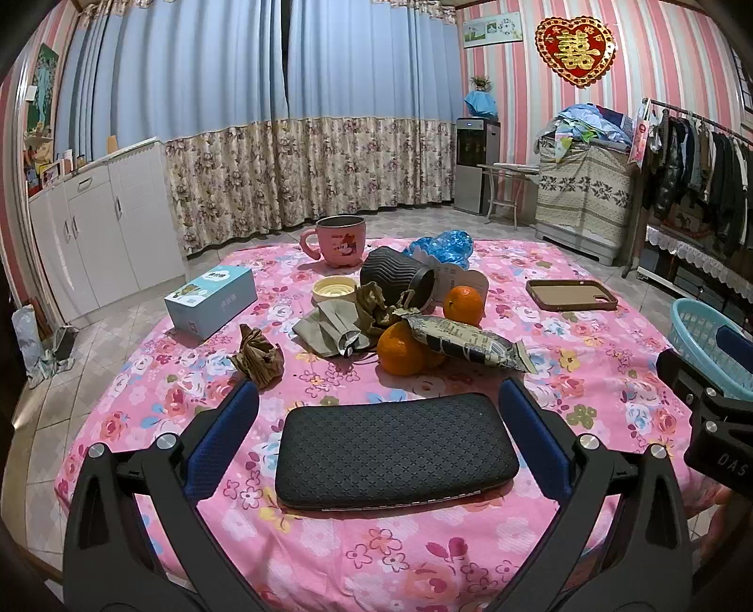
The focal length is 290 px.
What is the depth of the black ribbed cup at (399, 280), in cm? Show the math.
Physical size ~ 8.5 cm
Edges: (362, 264), (430, 295)
Apparent size = sqrt((430 - 362)**2 + (295 - 264)**2) = 75 px
Depth = focal length * physical size / apparent size = 290 * 8.5 / 75 = 32.9 cm
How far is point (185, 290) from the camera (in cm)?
30.6
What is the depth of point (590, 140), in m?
1.401
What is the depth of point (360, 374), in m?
0.250
